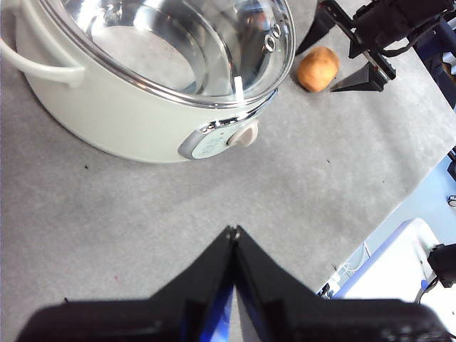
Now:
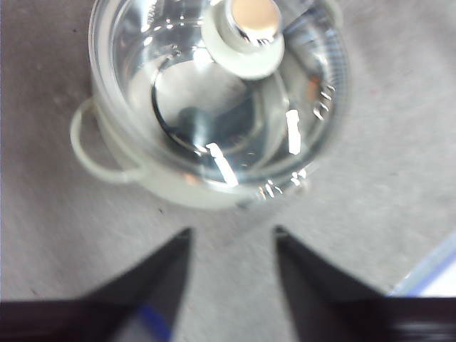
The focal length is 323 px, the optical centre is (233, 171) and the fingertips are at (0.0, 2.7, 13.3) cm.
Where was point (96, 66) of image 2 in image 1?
out of view
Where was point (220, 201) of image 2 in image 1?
[164, 137]
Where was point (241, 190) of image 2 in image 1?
[189, 110]
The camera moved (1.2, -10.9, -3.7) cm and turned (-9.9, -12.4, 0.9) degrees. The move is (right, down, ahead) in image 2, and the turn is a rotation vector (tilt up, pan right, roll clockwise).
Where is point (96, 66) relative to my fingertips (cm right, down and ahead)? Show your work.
Match in image 1: out of view, so can't triangulate
Depth by eye ≈ 25.9 cm
Right of the camera = (x - centre x) × depth / focal length = (96 - 233) × 25.9 / 323 = -11.0 cm
Down from the camera = (y - centre y) × depth / focal length = (66 - 171) × 25.9 / 323 = -8.4 cm
From the fingertips = (right, down, depth) - fingertips = (-11.0, -8.4, 25.9) - (0.0, 2.7, 13.3) = (-11.0, -11.1, 12.6) cm
Is that point where the fingertips would close? no
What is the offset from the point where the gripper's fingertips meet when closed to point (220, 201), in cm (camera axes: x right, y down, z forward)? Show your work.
Match in image 1: (164, 137)
Lens distortion: small
Without the rotation = (164, 137) rotated by (9.9, 12.4, -0.9) degrees = (233, 81)
Parallax in y = 81 - 201 = -120 px
Pixels from centre = 81 - 171 = -90 px
Depth = (focal length × move down - pixels from centre × move ahead) / parallax = (323 × (-10.9) - (-90) × (-3.7)) / (-120) = (-3520.7 - 333) / (-120) = -3853.7 / (-120) = 32.1 cm
Right of the camera = (x - centre x) × depth / focal length = (220 - 233) × 32.1 / 323 = -1.3 cm
Down from the camera = (y - centre y) × depth / focal length = (201 - 171) × 32.1 / 323 = 3.0 cm
From the fingertips = (right, down, depth) - fingertips = (-1.3, 3.0, 32.1) - (0.0, 2.7, 13.3) = (-1.3, 0.3, 18.8) cm
Is that point where the fingertips would close? no
